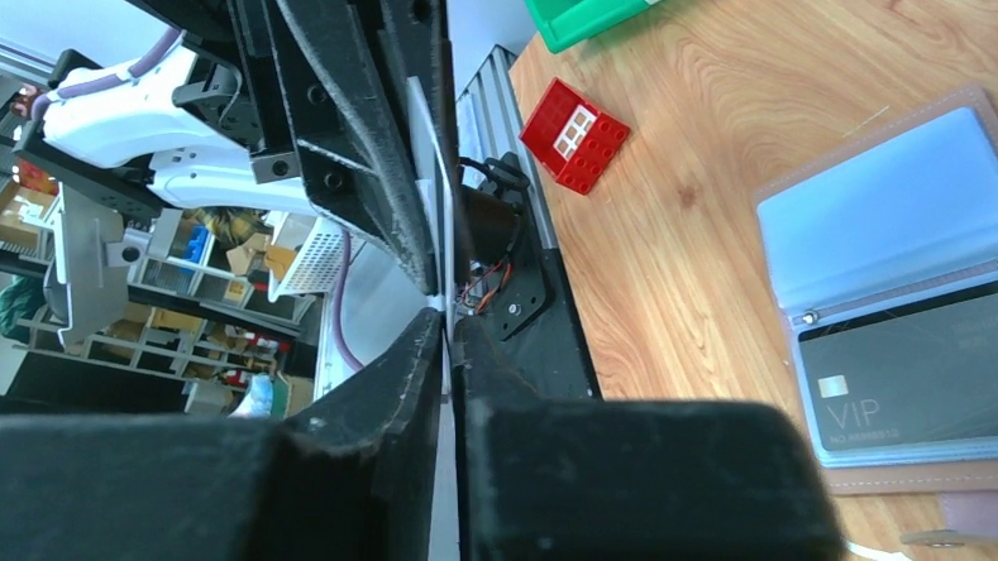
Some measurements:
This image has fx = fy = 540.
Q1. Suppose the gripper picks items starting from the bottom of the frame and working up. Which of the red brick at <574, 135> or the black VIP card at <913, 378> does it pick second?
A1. the red brick

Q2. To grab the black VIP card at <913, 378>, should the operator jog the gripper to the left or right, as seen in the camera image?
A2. right

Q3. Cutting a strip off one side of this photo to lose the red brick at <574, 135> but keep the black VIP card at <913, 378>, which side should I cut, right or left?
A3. left

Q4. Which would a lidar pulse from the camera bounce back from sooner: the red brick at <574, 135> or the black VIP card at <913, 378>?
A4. the black VIP card

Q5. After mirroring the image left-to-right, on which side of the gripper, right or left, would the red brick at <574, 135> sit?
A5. left

